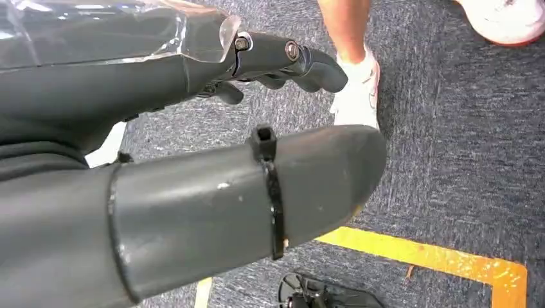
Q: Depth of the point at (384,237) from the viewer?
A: Close to 550 millimeters.
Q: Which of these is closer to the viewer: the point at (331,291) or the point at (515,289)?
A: The point at (515,289) sits closer.
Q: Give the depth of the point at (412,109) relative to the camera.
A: It's roughly 574 millimeters from the lens.
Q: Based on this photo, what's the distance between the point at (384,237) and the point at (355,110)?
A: I get 263 millimeters.
